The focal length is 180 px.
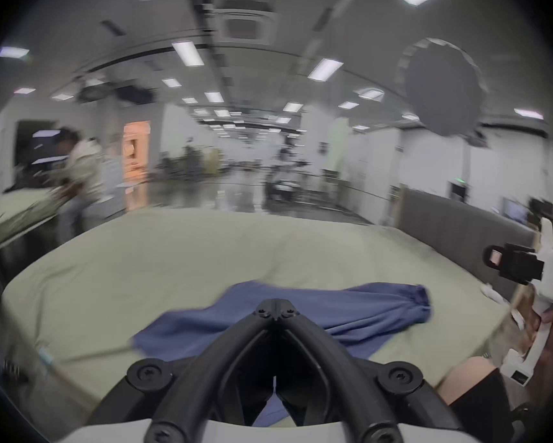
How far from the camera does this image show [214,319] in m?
0.31

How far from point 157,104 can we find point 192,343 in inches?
322.77

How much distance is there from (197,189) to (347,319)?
5.21 metres

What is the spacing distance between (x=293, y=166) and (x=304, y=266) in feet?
12.54

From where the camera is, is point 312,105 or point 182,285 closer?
point 182,285

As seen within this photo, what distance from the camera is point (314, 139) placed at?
19.434 ft

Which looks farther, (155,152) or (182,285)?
(155,152)

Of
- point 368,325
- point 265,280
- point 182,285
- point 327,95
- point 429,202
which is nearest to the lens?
point 368,325

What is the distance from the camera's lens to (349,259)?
0.70m

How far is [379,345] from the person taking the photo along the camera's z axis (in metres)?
0.29

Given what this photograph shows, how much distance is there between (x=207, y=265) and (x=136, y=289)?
23.1 centimetres

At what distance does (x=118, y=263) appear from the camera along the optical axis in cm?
43.0

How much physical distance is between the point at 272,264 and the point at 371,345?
389 mm

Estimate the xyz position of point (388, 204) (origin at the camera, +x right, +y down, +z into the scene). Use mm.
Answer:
(1869, -280, 2677)

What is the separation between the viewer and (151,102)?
5.09m

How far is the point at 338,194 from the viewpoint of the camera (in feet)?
14.87

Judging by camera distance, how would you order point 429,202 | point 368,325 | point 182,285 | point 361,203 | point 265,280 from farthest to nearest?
point 361,203
point 429,202
point 265,280
point 182,285
point 368,325

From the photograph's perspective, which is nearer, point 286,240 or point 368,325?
point 368,325

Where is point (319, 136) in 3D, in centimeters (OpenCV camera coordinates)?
(149.8, -297.6, 588.1)

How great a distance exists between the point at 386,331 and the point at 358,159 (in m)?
3.97

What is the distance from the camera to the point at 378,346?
288 mm

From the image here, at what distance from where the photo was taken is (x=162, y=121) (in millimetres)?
5455

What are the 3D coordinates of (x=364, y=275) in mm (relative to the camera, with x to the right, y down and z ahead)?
(313, 193, 582)
